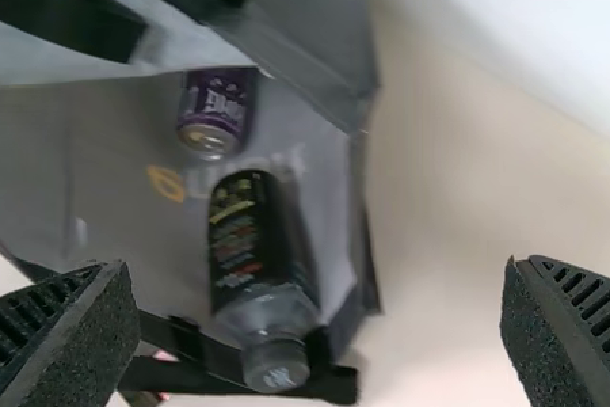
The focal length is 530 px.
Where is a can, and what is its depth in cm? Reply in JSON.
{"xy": [216, 109], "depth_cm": 44.1}
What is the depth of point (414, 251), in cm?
43.8
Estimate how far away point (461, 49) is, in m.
0.526
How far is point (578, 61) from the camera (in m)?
0.444
